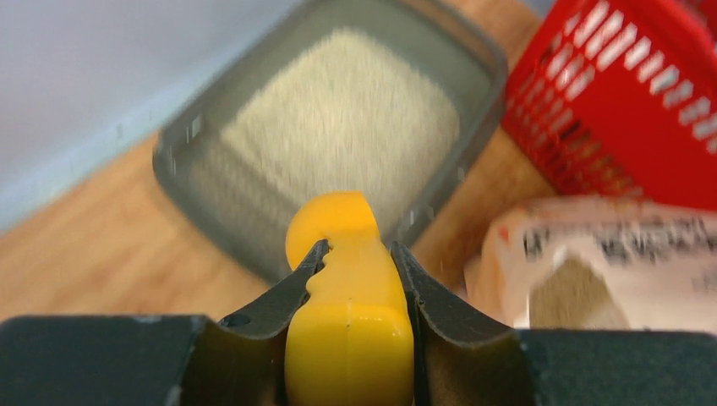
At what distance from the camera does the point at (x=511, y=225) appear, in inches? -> 12.5 inches
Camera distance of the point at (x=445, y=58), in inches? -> 17.9 inches
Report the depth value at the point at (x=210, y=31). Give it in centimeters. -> 41.4 centimeters
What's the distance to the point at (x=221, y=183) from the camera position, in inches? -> 13.2 inches
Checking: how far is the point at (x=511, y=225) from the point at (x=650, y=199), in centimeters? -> 16.4 centimeters
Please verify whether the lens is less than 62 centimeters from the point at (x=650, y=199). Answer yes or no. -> yes
